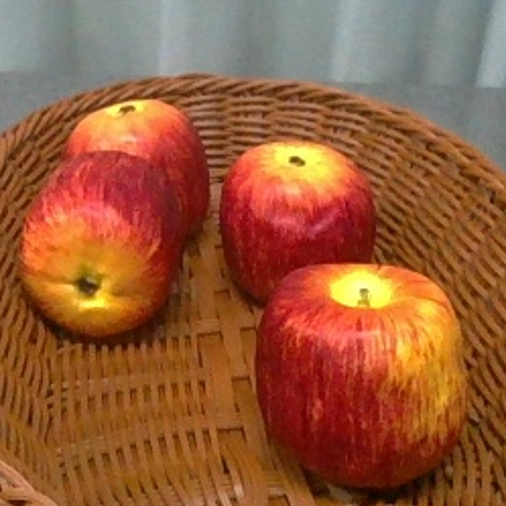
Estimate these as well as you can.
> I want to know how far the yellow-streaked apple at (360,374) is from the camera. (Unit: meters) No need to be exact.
0.24 meters
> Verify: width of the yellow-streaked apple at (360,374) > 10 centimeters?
no
